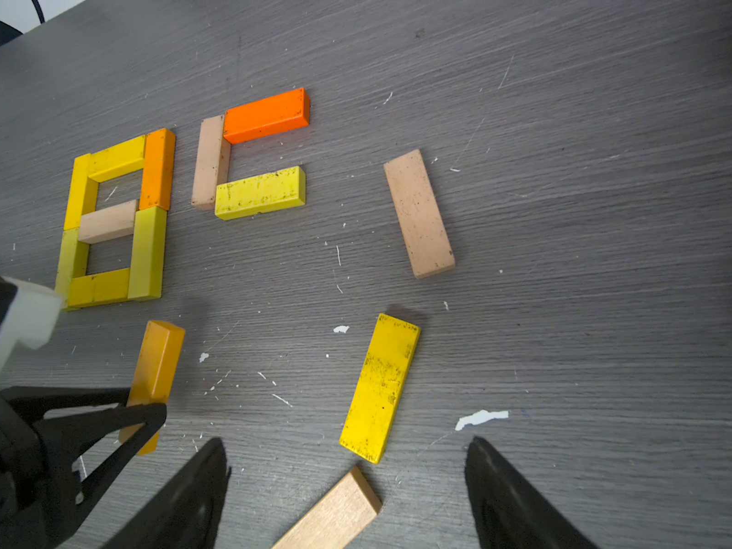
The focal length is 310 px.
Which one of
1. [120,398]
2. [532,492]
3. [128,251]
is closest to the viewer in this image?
[532,492]

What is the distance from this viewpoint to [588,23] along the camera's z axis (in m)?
0.231

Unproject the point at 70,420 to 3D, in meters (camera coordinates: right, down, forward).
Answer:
(-0.172, 0.079, 0.170)

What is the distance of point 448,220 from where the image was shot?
236 millimetres

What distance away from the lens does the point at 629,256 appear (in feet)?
0.642

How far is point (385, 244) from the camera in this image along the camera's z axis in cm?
24.8

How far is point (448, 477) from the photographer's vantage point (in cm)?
20.3

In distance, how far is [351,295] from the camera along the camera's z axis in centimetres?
24.9

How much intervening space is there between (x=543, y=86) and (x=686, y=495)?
24.8 cm

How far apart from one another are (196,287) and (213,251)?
37 millimetres

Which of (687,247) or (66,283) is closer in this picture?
(687,247)

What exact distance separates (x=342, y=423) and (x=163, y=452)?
18.4 centimetres

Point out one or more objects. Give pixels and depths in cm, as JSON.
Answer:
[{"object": "tan plank", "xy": [337, 513], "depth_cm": 20.9}, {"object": "loose yellow plank", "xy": [380, 385], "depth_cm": 21.5}, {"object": "block eight", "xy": [151, 252], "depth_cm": 30.7}]

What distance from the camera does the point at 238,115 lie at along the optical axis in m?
0.305

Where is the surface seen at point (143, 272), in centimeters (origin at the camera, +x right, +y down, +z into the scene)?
(-23.0, -0.2, 30.6)

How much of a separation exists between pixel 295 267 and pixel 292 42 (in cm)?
22.9

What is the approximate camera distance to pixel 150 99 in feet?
1.260

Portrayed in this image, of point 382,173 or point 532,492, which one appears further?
point 382,173
